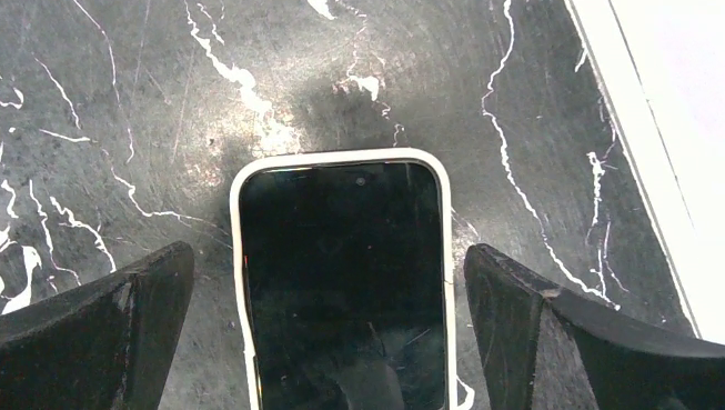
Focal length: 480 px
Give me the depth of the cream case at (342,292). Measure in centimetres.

17.6 centimetres.

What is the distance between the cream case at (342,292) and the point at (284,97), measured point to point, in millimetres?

73 millimetres.

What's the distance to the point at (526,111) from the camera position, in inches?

6.9 inches.

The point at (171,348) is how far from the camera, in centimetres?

13.1 centimetres.

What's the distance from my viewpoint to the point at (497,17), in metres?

0.169 metres.

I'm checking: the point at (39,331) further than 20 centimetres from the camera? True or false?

False.

